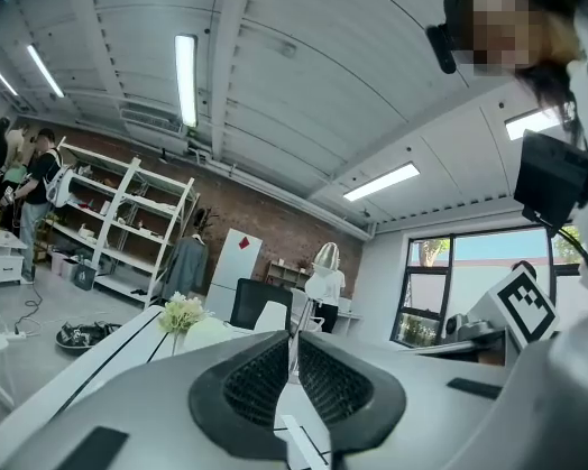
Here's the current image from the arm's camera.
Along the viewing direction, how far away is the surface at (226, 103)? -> Roughly 1.79m
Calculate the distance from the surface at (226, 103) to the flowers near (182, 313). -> Roughly 2.41m
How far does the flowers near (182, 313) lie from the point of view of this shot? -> Roughly 0.43m
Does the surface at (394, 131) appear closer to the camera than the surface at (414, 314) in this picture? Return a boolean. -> True
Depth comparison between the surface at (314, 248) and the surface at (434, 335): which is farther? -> The surface at (314, 248)
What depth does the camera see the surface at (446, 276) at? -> Roughly 2.26m
